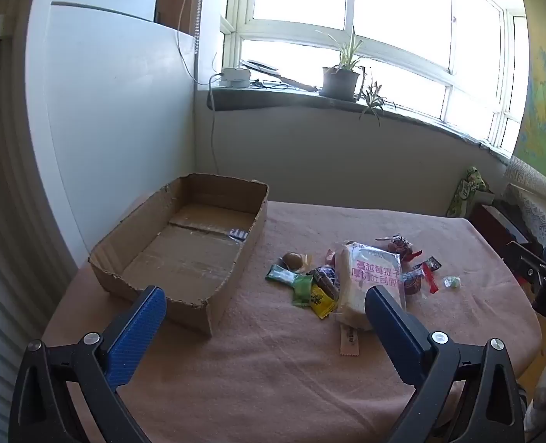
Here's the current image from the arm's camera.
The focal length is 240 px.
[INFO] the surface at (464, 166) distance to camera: 33in
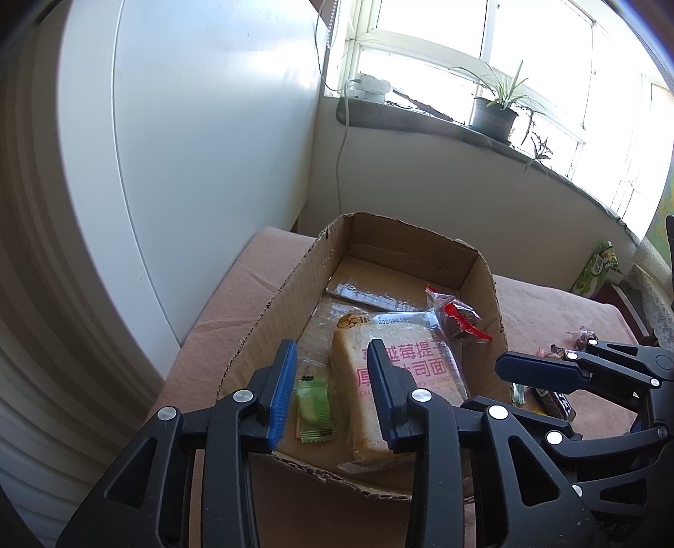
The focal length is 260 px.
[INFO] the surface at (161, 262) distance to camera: 6in
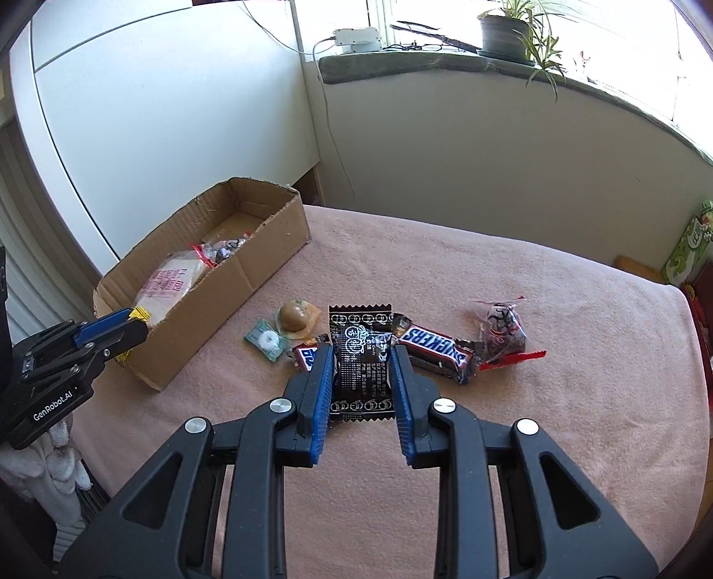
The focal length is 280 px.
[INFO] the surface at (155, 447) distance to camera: 7in
